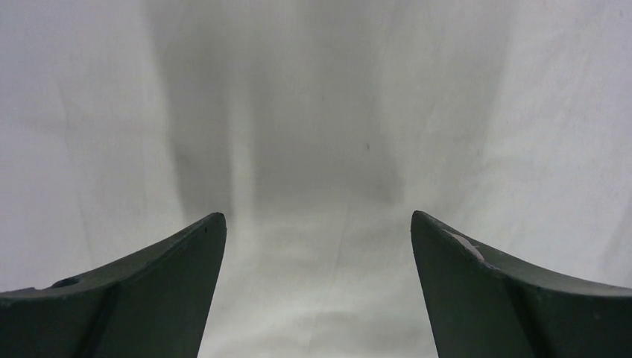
tcp to the cloth at (314, 117) along the approach axis, how far
Use centimeters. Number only. 3.2
